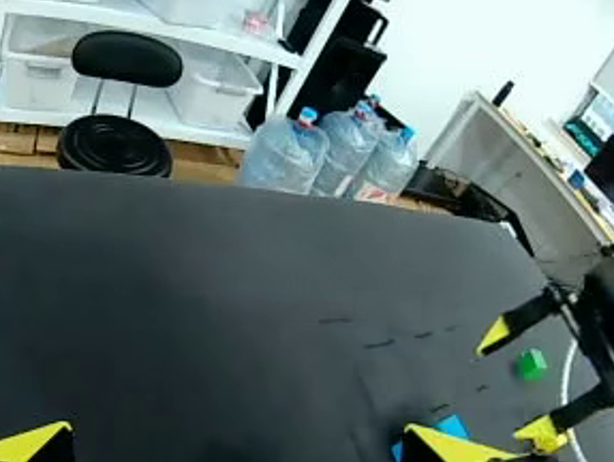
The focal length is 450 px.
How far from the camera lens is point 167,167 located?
1.128 m

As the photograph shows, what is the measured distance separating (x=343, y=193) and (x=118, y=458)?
1.912 meters

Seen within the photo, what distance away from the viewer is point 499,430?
440 millimetres

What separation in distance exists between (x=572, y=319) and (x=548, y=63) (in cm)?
312.7

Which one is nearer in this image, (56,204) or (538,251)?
(56,204)

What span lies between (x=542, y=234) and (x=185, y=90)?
8.933ft

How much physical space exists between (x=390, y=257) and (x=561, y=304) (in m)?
0.242

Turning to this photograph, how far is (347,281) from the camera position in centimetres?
48.6

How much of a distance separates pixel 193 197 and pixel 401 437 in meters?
0.309

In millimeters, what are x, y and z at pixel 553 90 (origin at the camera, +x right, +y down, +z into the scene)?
(1907, -1081, 2964)

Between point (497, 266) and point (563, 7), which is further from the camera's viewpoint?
point (563, 7)

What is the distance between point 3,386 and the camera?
220mm

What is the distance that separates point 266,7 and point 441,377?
1.869 meters

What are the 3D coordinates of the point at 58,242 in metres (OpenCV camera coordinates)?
(-0.197, 0.007, 0.321)

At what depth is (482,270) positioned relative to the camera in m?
0.700

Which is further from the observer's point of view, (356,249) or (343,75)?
(343,75)

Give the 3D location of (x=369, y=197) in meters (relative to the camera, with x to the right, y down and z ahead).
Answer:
(0.293, -0.157, 2.106)

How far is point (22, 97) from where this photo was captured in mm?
1265

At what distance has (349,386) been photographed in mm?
377

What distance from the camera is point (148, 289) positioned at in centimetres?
33.9

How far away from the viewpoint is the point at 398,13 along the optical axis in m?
2.197

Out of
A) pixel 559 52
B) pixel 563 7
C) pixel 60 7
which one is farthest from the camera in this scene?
pixel 559 52

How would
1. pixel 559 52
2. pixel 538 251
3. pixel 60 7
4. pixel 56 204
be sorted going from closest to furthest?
pixel 56 204
pixel 60 7
pixel 559 52
pixel 538 251
